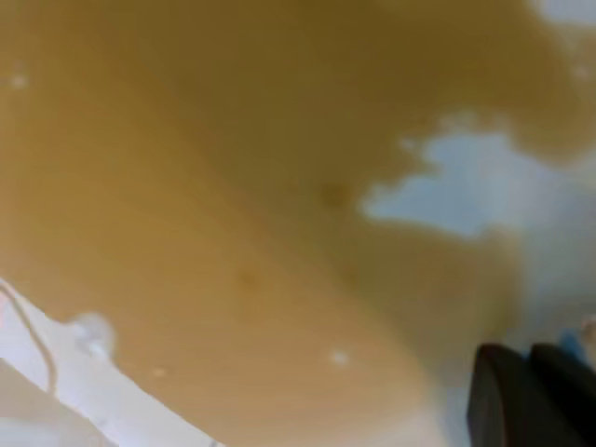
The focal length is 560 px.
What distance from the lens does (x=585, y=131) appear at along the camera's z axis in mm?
127

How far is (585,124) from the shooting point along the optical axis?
12.6cm

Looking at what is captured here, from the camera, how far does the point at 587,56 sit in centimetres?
11.9
